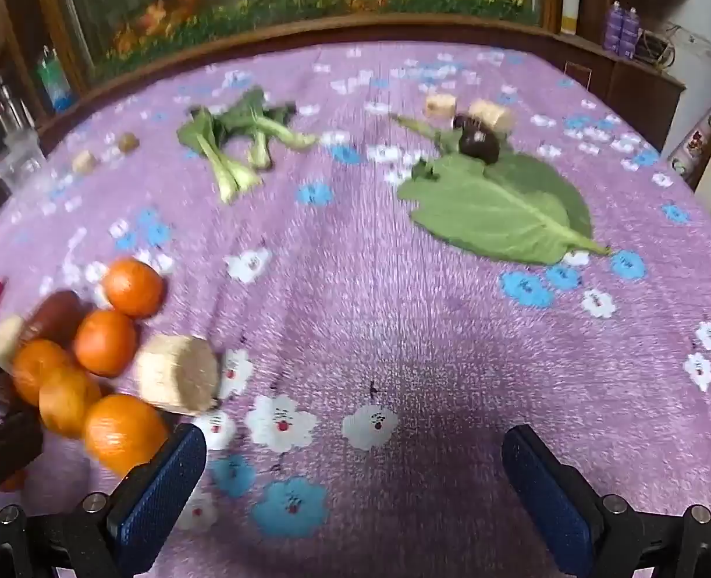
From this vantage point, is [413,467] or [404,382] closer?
[413,467]

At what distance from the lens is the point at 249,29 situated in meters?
0.966

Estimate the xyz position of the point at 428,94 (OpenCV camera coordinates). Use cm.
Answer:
(7.5, -20.5, 32.8)

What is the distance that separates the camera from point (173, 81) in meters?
0.506

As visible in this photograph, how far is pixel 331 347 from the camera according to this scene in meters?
0.146

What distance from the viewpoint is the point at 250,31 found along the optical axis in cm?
96.9

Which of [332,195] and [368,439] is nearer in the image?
[368,439]

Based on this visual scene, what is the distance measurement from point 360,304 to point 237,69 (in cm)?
50.8

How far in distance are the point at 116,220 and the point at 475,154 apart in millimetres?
268

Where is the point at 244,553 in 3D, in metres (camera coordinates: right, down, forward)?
(-0.039, 0.090, 0.094)

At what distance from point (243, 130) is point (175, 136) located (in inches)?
3.98

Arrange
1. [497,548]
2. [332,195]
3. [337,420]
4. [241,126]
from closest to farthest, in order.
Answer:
1. [497,548]
2. [337,420]
3. [332,195]
4. [241,126]

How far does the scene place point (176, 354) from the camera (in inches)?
4.57

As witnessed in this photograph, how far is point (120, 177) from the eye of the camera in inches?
11.17

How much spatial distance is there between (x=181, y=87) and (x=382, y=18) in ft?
2.648

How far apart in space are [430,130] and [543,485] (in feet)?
0.849

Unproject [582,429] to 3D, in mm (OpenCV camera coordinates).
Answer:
(90, 53, 113)

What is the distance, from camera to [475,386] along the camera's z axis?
13.0cm

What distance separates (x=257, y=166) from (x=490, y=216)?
0.160 metres

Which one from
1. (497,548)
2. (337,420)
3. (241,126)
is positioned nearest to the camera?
(497,548)

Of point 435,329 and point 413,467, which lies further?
point 435,329

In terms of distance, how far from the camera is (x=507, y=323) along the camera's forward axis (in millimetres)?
147

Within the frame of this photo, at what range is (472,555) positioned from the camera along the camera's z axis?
90 millimetres
